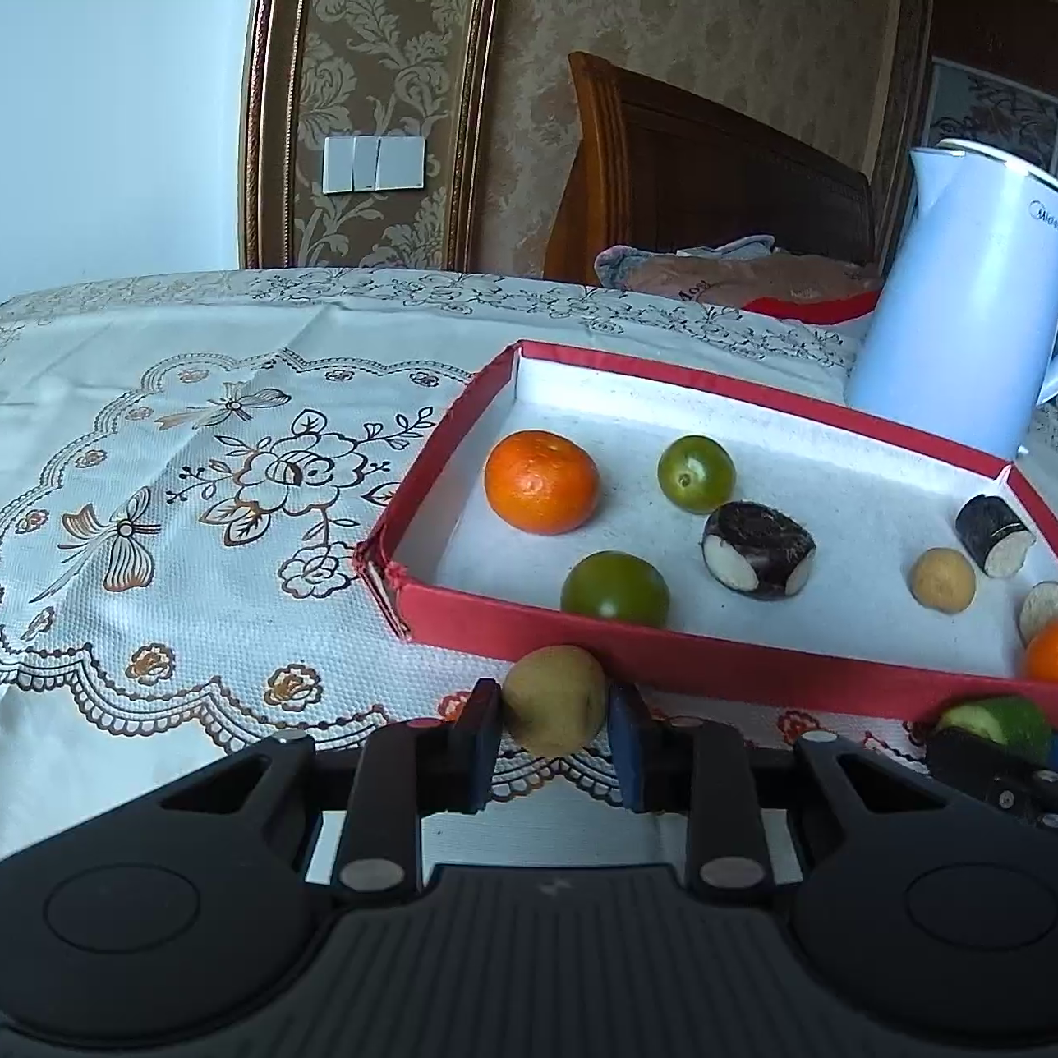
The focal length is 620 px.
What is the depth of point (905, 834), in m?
0.06
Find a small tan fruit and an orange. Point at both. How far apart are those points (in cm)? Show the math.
Small tan fruit: pixel (553, 691), depth: about 13.9 cm
Orange: pixel (540, 480), depth: about 21.9 cm
Gap across the image: about 5.7 cm
Depth gap = 21.9 - 13.9 = 8.0 cm
Total distance = sqrt(gap across the image^2 + depth gap^2) = sqrt(5.7^2 + 8.0^2) = 9.8 cm
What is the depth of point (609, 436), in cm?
30.5
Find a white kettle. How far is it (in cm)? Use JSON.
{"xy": [963, 328], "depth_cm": 31.9}
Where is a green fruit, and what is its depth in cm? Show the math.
Position in the image: (608, 583)
Edge pixels: (566, 578), (669, 593)
Size in pixels = sqrt((669 - 566)^2 + (593 - 578)^2) = 104 px
Real size: about 3.2 cm
Distance = focal length * real size / size in pixels = 620 * 3.2 / 104 = 19.1 cm
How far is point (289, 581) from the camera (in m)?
0.20
